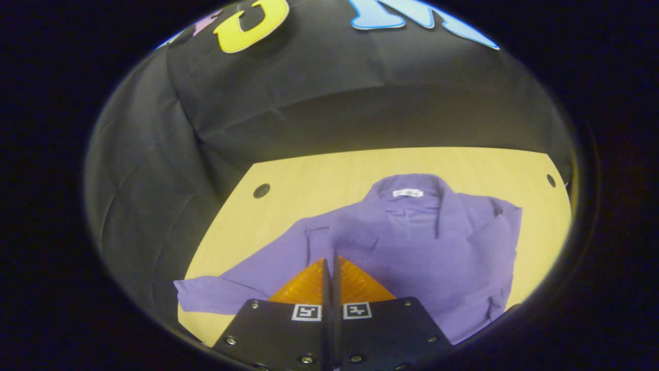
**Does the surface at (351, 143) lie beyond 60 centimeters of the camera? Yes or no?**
No.

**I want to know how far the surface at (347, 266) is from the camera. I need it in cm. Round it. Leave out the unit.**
12

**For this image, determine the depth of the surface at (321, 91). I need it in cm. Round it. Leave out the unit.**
33

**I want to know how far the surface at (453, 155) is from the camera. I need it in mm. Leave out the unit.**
319

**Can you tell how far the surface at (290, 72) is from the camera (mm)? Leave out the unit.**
297

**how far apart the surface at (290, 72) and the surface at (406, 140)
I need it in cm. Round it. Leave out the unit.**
35

